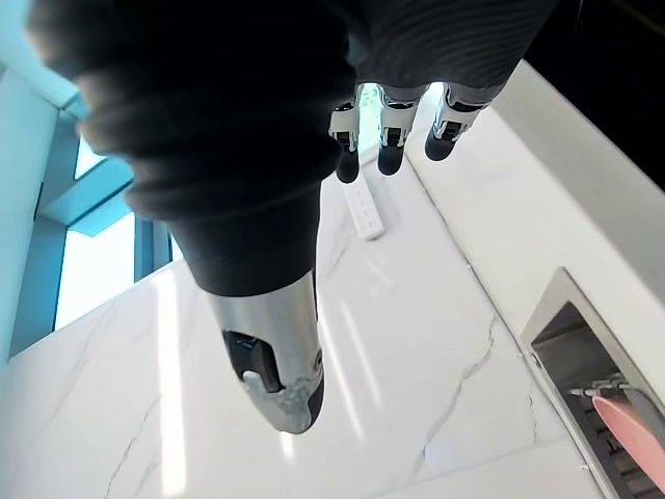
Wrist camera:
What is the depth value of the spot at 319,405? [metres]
0.085 metres
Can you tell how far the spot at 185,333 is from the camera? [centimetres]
104.3 centimetres
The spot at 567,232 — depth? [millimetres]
272 millimetres
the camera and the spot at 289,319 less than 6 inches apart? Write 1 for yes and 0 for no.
1
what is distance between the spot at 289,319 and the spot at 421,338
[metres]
0.703 metres
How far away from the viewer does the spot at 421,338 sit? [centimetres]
71.5 centimetres
